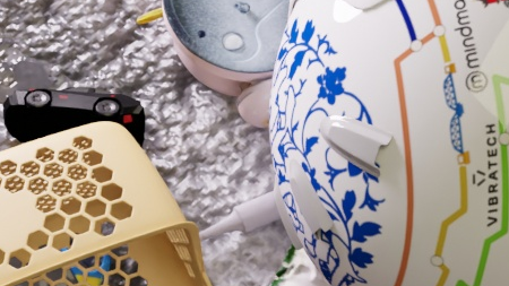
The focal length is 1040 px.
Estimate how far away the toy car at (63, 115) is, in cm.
68.2
